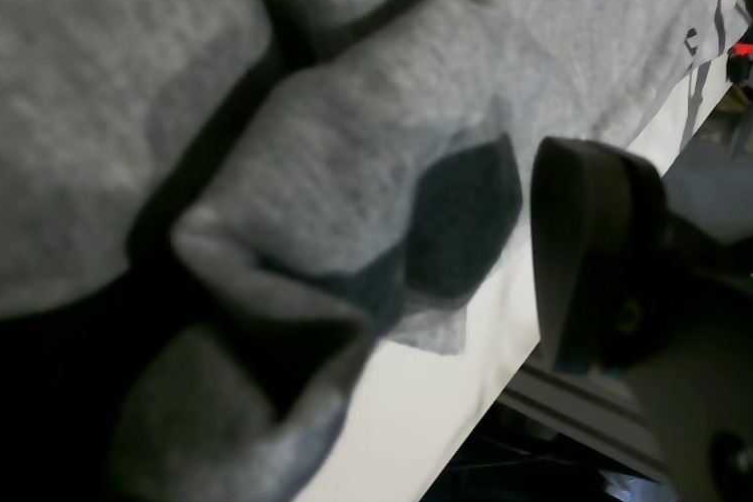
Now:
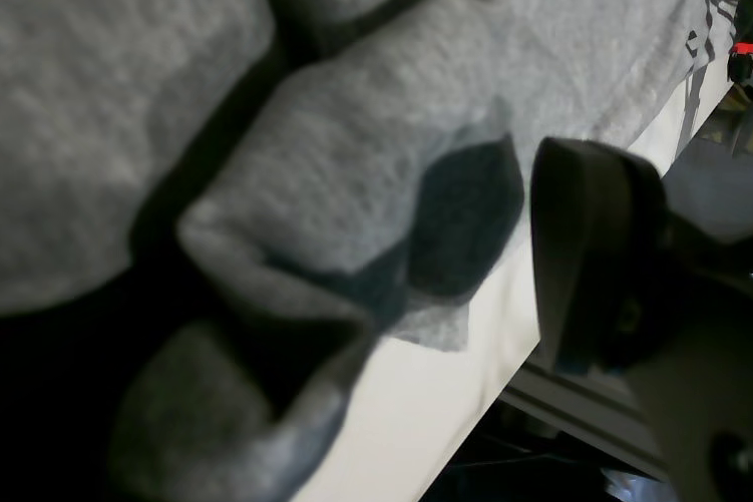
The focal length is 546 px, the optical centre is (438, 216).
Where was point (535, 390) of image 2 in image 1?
[534, 392]
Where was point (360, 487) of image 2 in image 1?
[360, 489]
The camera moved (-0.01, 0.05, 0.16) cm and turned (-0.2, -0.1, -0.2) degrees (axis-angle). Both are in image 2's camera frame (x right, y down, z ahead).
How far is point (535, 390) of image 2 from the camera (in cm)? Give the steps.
Same point in image 1: (534, 392)
Lens distortion: small
Corrected for the turn = (534, 392) rotated by (0.2, 0.1, 0.2) degrees = (534, 390)
Shift in x = 534 - 535 = -1 px, too small to triangulate
Estimated depth ≈ 40.7 cm
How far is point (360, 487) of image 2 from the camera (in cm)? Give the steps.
Same point in image 1: (360, 489)
Lens distortion: small
Corrected for the turn = (360, 489) rotated by (0.2, 0.1, 0.2) degrees = (360, 486)
Shift in y = 486 - 487 = -1 px, too small to triangulate
Estimated depth ≈ 19.0 cm
